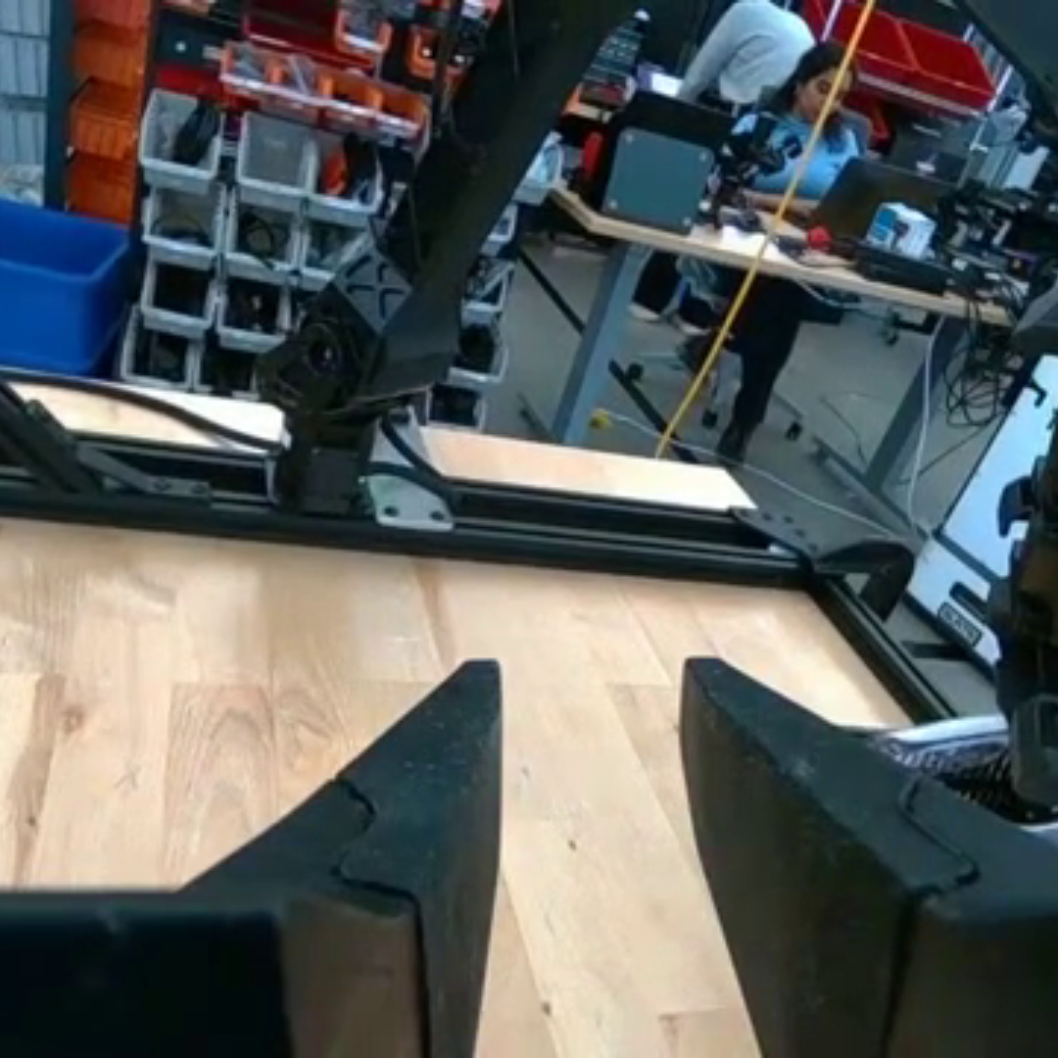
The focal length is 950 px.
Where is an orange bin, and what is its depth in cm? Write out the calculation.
Pixel: (101, 133)
Endpoints: (101, 156), (108, 82)
Size in the image = sqrt((108 - 101)^2 + (156 - 82)^2) = 74 px
Actual size ≈ 17.0 cm
Depth = focal length * actual size / size in the image = 950 * 17.0 / 74 = 218.2 cm
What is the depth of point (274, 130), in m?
1.969
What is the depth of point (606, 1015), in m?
0.362
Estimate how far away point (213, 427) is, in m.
0.646
